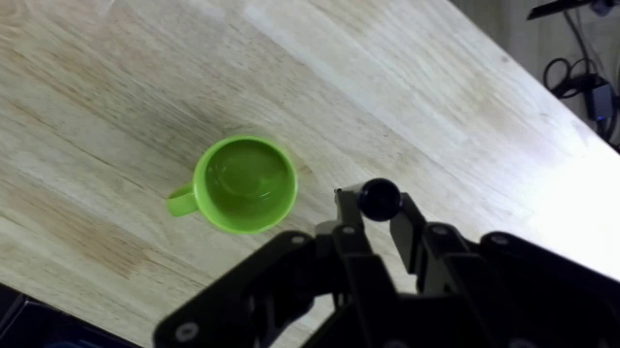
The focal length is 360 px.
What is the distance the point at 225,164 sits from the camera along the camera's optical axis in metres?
0.38

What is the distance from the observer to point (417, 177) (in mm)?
416

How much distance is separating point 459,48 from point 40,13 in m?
0.42

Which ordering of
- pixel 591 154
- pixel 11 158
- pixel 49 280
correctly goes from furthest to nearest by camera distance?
pixel 591 154, pixel 49 280, pixel 11 158

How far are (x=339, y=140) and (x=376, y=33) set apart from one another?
11.8cm

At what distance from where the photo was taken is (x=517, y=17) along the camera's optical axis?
1.08m

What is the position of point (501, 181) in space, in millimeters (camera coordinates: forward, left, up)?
(431, -230, -6)

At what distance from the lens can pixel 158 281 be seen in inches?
16.11

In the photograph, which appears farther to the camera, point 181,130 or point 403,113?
point 403,113

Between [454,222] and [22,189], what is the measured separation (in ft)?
1.58

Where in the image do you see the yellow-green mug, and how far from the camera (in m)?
(245,186), 0.389 m

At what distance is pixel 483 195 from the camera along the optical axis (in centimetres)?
43.3

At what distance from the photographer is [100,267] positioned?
39.6cm

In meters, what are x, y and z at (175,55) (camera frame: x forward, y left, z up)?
(0.353, 0.135, 0.120)

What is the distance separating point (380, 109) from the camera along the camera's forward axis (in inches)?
15.41

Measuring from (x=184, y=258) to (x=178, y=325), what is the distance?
13.66 inches

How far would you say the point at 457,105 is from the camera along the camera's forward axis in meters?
0.40

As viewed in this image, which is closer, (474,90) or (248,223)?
(248,223)
